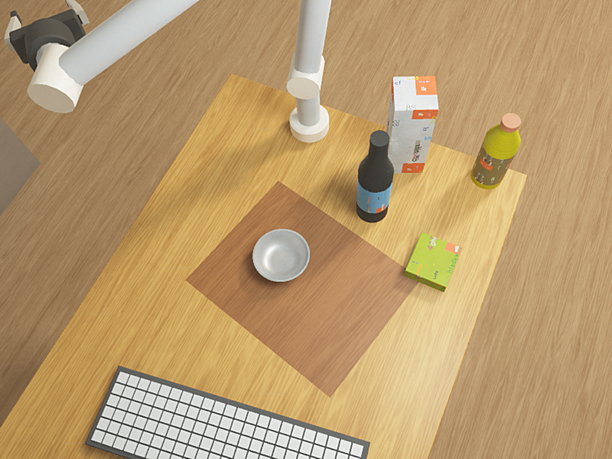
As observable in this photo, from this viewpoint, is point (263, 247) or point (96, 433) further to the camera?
point (263, 247)

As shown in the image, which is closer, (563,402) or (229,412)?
(229,412)

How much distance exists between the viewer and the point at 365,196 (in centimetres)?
98.4

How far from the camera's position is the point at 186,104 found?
2.27m

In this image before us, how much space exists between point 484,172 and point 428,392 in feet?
1.33

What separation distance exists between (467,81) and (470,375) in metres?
1.15

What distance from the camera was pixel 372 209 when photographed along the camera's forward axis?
101.8cm

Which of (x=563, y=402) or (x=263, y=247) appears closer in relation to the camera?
(x=263, y=247)

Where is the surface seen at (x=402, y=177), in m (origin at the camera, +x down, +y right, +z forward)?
(-0.101, 0.185, 1.105)

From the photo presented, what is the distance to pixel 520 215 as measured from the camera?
1.98 meters

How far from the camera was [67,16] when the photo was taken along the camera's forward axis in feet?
2.78

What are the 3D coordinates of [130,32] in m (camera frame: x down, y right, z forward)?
(-0.248, -0.221, 0.719)

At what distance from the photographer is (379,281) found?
3.328 ft

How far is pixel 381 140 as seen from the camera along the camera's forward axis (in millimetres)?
868

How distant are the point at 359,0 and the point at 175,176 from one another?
1.67 metres

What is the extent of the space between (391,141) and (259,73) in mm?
1427

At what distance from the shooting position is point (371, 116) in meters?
2.19

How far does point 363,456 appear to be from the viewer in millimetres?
879

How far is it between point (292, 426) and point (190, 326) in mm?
249

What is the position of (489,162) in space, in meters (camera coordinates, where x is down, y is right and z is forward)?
(-0.118, 0.323, 1.009)

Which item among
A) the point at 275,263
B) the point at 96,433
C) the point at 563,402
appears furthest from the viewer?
the point at 563,402

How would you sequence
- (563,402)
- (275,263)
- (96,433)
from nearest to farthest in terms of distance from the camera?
(96,433), (275,263), (563,402)

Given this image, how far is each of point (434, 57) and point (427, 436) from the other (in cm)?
176.4
